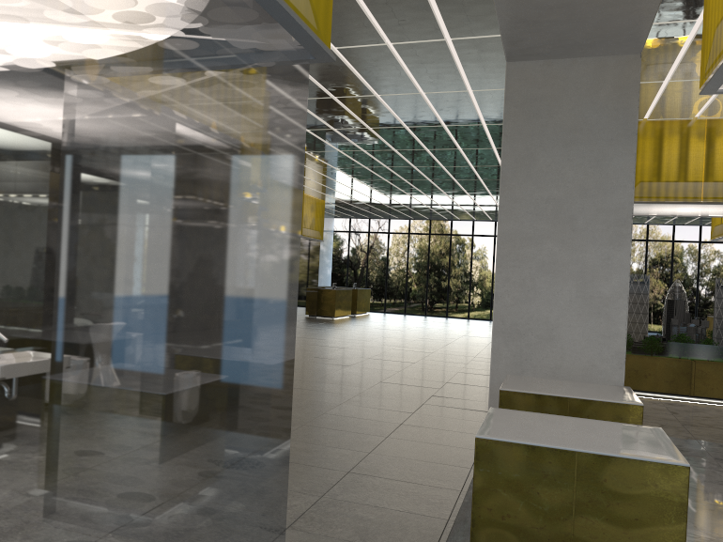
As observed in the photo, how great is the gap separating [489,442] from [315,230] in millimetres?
34026

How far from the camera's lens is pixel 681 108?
1819 centimetres

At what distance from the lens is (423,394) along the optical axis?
16.7m

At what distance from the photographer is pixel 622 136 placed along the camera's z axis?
1196 centimetres

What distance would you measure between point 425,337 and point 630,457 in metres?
26.9

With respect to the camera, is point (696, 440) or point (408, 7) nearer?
point (408, 7)

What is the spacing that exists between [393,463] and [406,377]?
9.11 meters

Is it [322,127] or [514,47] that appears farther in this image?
[322,127]

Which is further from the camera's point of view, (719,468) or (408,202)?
(408,202)

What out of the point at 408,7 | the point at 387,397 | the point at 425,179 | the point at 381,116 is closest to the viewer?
the point at 408,7

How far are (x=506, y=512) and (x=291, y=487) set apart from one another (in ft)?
9.67

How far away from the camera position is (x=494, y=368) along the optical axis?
481 inches

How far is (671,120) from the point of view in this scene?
63.7 feet

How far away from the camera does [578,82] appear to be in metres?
12.1

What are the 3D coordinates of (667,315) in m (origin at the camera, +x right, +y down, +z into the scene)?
(7.37, 1.11, 23.19)

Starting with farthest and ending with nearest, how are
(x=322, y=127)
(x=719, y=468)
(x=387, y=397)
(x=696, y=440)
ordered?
(x=322, y=127) → (x=387, y=397) → (x=696, y=440) → (x=719, y=468)

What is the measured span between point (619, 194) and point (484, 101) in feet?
20.1

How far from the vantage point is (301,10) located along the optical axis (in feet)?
17.8

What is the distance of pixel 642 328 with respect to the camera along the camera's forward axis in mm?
21875

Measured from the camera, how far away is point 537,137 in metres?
12.2

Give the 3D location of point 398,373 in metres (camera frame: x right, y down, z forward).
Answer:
(0.79, 2.42, 19.95)

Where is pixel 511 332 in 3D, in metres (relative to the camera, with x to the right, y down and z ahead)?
(1.98, 0.86, 12.19)

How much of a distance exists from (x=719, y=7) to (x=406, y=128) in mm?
13029
